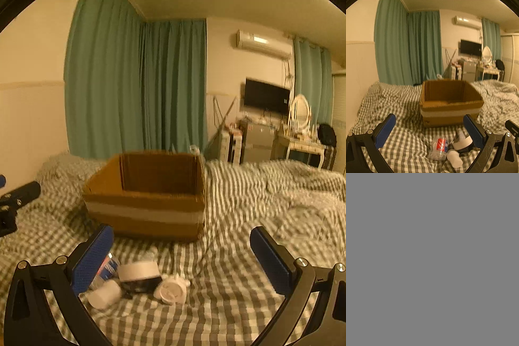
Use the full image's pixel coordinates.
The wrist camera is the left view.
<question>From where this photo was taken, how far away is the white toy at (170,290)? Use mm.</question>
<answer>Roughly 206 millimetres</answer>
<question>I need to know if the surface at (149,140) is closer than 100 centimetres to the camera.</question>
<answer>No</answer>
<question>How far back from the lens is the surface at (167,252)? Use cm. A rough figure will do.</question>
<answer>Roughly 35 centimetres</answer>
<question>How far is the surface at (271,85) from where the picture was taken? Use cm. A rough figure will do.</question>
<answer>Roughly 182 centimetres</answer>
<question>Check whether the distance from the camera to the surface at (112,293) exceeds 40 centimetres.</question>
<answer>No</answer>
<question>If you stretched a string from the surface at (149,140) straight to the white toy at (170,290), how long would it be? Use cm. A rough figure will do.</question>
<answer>Roughly 245 centimetres</answer>
